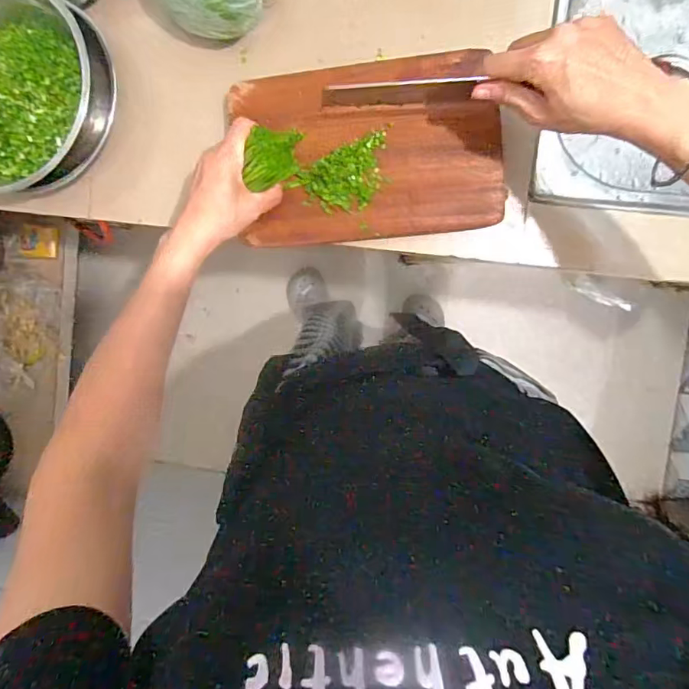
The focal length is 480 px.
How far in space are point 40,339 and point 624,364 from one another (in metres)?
1.51

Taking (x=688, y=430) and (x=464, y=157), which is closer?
(x=464, y=157)

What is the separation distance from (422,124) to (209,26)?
0.25 m

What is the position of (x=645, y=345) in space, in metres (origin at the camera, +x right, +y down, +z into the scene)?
(0.785, -0.008, 1.368)

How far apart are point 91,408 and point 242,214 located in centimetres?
21.5

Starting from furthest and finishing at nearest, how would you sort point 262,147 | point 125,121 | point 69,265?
point 69,265 > point 125,121 > point 262,147

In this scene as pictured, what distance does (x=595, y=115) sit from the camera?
0.34m

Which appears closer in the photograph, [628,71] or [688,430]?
[628,71]

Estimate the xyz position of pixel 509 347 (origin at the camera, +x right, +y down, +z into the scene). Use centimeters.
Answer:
(46.6, 0.0, 144.5)

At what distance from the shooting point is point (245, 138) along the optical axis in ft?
1.37

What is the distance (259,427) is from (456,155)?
0.33 metres

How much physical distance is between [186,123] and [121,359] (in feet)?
1.56

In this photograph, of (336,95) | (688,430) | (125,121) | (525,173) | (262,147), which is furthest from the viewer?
(688,430)

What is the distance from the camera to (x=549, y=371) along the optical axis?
1.46 m

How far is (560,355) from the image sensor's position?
1441 millimetres

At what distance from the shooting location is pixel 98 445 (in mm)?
356

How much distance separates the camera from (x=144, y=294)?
0.39 meters

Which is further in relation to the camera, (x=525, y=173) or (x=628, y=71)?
(x=525, y=173)

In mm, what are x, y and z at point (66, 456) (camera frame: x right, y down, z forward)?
(-198, 78, 335)

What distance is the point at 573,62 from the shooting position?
0.34 meters

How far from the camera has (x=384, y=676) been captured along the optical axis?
0.620 feet

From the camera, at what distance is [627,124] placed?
33.8 centimetres

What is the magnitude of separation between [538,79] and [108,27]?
0.55 m
